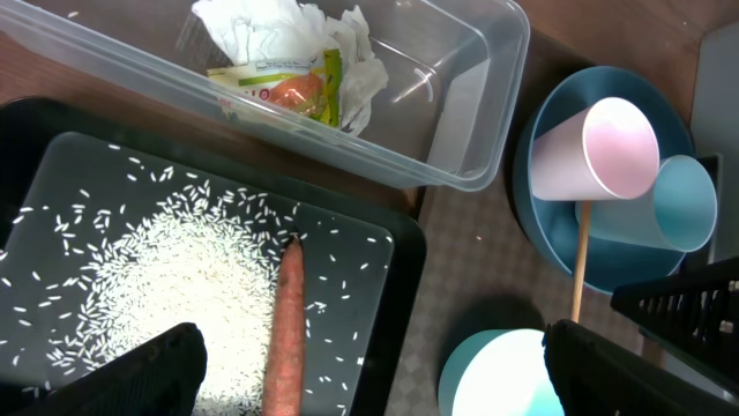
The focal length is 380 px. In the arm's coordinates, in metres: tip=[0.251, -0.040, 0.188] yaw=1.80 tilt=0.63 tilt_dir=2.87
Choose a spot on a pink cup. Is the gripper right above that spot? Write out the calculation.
Pink cup: pixel (596, 154)
Going straight down, the gripper lands at: (286, 276)
Error right in the image ≈ 0.223 m
Error up in the image ≈ 0.093 m
Image right, in the arm's axes = (cos(yaw), sin(yaw)) = (cos(1.80), sin(1.80)) = (-0.227, 0.974)
Image up, in the arm's axes = (-sin(yaw), cos(yaw)) = (-0.974, -0.227)
Move = error right × image right + error up × image up = 0.223 × (-0.227, 0.974) + 0.093 × (-0.974, -0.227) = (-0.141, 0.196) m
Goal = tip + move = (0.251, -0.040) + (-0.141, 0.196) = (0.110, 0.156) m
Distance to move = √((-0.141)² + 0.196²) = 0.241 m
Lined up (within 0.02 m)? 0.241 ≥ 0.02, so no
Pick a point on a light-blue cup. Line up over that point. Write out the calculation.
Light-blue cup: pixel (681, 209)
Going straight down, the gripper lands at: (286, 276)
Error right in the image ≈ 0.322 m
Error up in the image ≈ 0.054 m
Image right, in the arm's axes = (cos(yaw), sin(yaw)) = (cos(1.80), sin(1.80)) = (-0.227, 0.974)
Image up, in the arm's axes = (-sin(yaw), cos(yaw)) = (-0.974, -0.227)
Move = error right × image right + error up × image up = 0.322 × (-0.227, 0.974) + 0.054 × (-0.974, -0.227) = (-0.126, 0.301) m
Goal = tip + move = (0.251, -0.040) + (-0.126, 0.301) = (0.125, 0.261) m
Distance to move = √((-0.126)² + 0.301²) = 0.326 m
Lined up already (within 0.02 m)? 0.326 ≥ 0.02, so no
